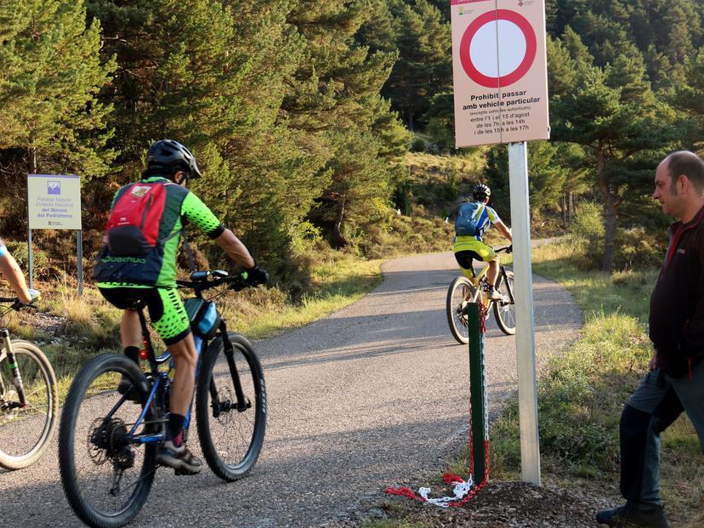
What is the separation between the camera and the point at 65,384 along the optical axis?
7.87 metres

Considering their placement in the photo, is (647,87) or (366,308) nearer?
(366,308)

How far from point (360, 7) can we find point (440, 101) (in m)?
40.3

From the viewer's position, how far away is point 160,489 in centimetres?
463

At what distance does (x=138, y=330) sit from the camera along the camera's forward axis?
4.25 metres

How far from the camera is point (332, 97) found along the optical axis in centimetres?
2991

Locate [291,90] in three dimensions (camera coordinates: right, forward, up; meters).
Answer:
(-2.48, 29.37, 7.05)

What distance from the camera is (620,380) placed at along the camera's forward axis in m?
7.90

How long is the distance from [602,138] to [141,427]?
31018 mm

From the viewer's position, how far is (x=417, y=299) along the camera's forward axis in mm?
18735

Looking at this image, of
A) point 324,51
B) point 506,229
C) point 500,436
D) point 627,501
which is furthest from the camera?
point 324,51

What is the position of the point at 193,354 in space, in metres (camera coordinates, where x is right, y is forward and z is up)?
(-0.93, 4.21, -0.53)

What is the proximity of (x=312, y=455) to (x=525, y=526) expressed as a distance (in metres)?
1.81

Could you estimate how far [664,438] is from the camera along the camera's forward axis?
618 centimetres

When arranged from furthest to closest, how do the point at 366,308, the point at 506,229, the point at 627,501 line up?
the point at 366,308 → the point at 506,229 → the point at 627,501

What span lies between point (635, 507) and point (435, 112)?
234 ft

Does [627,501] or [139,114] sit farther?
[139,114]

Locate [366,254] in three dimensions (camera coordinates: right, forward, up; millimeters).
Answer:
(894, 44990, 579)

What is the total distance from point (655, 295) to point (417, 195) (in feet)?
192

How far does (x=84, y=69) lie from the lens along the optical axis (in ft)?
46.8

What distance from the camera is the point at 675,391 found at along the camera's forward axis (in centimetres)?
396

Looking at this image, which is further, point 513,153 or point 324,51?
point 324,51

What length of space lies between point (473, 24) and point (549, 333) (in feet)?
25.5
